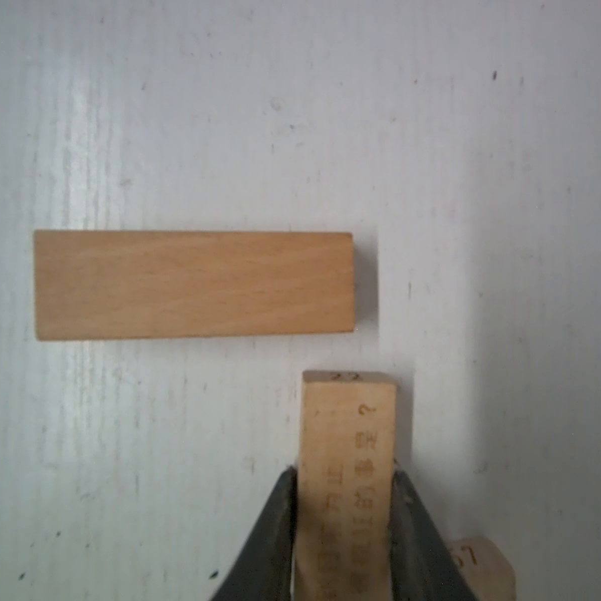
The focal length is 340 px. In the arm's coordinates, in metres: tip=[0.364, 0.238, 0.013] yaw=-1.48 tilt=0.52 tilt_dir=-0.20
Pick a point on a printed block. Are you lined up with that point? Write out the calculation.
Printed block: at (346, 431)
Spot straight below the gripper: (337, 492)
Error right in the picture ≈ 0.001 m
Error up in the picture ≈ 0.019 m
Picture right, in the arm's axes = (cos(yaw), sin(yaw)) = (cos(-1.48), sin(-1.48)) = (0.091, -0.996)
Picture up, in the arm's axes = (-sin(yaw), cos(yaw)) = (0.996, 0.091)
Move = error right × picture right + error up × picture up = 0.001 × (0.091, -0.996) + 0.019 × (0.996, 0.091) = (0.019, 0.001) m
Goal = tip + move = (0.364, 0.238) + (0.019, 0.001) = (0.383, 0.239) m
Distance to move = √(0.019² + 0.001²) = 0.019 m
Lined up (within 0.02 m)? 0.019 < 0.02, so yes
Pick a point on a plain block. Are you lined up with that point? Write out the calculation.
Plain block: at (193, 284)
Spot straight below the gripper: (337, 492)
Error right in the picture ≈ -0.037 m
Error up in the picture ≈ 0.054 m
Picture right, in the arm's axes = (cos(yaw), sin(yaw)) = (cos(-1.48), sin(-1.48)) = (0.091, -0.996)
Picture up, in the arm's axes = (-sin(yaw), cos(yaw)) = (0.996, 0.091)
Move = error right × picture right + error up × picture up = -0.037 × (0.091, -0.996) + 0.054 × (0.996, 0.091) = (0.050, 0.042) m
Goal = tip + move = (0.364, 0.238) + (0.050, 0.042) = (0.414, 0.280) m
Distance to move = √(0.050² + 0.042²) = 0.065 m
Lined up (within 0.02 m)? 0.065 ≥ 0.02, so no
